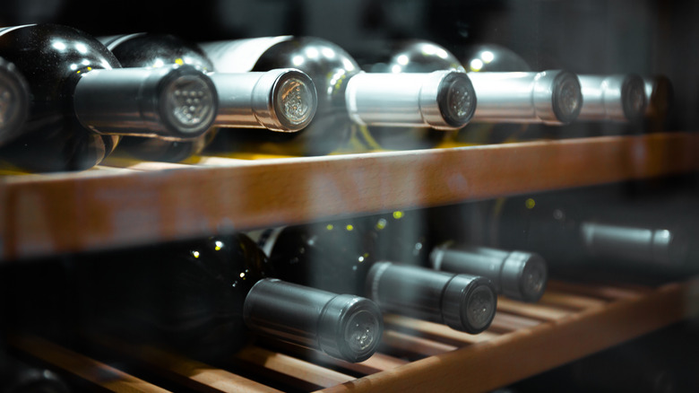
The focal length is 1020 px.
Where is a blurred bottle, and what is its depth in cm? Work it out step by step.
Location: (340, 92)
Edges: (214, 65), (470, 114)
Size in the image = √((470 − 214)² + (114 − 65)²) = 261 px
Actual size ≈ 13.8 cm
Distance = focal length × actual size ÷ size in the image = 1020 × 13.8 ÷ 261 = 53.9 cm
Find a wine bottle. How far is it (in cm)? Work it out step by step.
Location: (217, 301)
Edges: (77, 280), (381, 326)
Size in the image = √((381 − 77)² + (326 − 280)²) = 307 px
Actual size ≈ 16.3 cm
Distance = focal length × actual size ÷ size in the image = 1020 × 16.3 ÷ 307 = 54.2 cm
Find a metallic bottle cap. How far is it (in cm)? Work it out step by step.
Location: (147, 101)
Edges: (73, 100), (217, 103)
Size in the image = √((217 − 73)² + (103 − 100)²) = 144 px
Actual size ≈ 6.0 cm
Distance = focal length × actual size ÷ size in the image = 1020 × 6.0 ÷ 144 = 42.5 cm
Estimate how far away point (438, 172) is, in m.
0.537
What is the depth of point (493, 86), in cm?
57.0
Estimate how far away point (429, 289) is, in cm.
56.9
